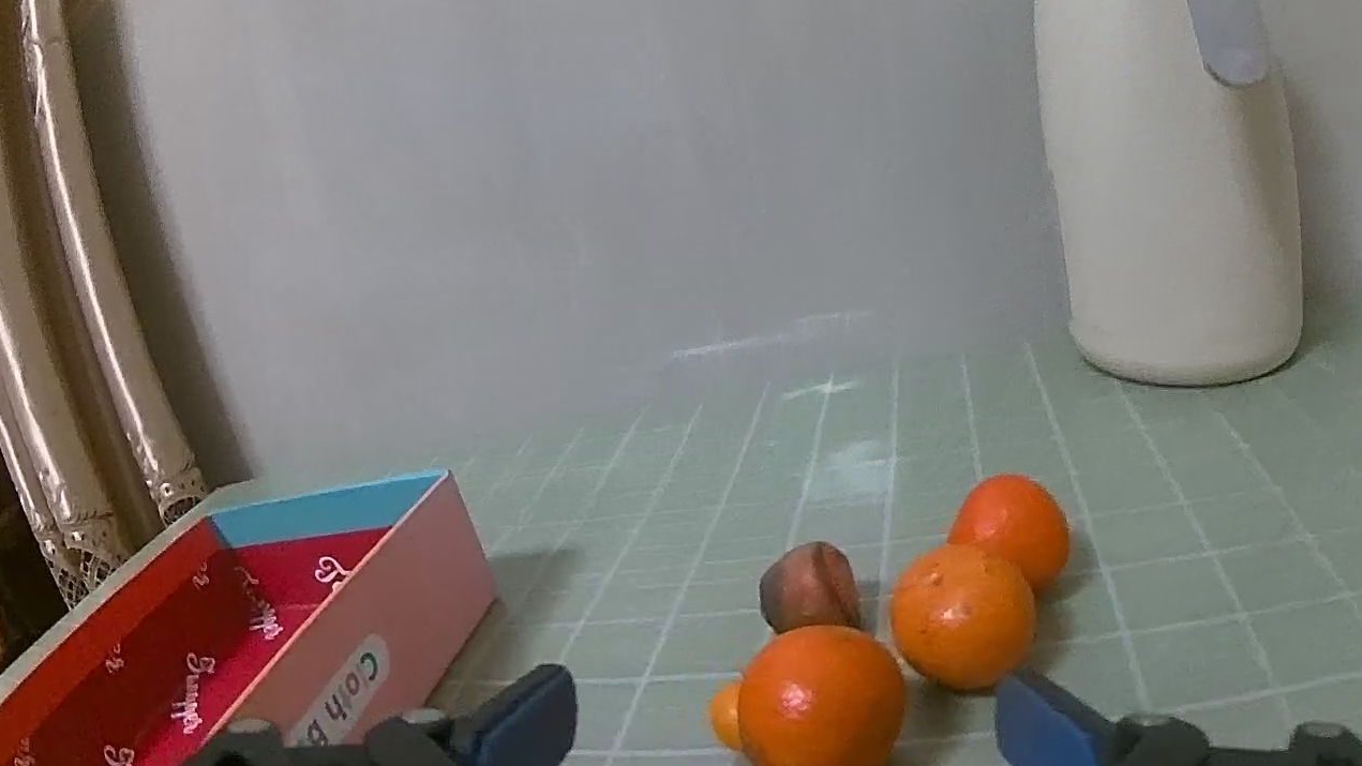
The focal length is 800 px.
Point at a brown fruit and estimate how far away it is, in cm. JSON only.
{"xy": [810, 585], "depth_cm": 22.9}
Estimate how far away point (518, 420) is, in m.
0.573
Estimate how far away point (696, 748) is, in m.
0.214
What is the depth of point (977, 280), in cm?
46.4
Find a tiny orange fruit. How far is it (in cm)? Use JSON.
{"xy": [1007, 517], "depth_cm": 22.3}
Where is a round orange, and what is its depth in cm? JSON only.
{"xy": [959, 604], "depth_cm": 19.4}
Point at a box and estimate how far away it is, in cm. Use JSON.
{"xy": [197, 643], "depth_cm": 30.2}
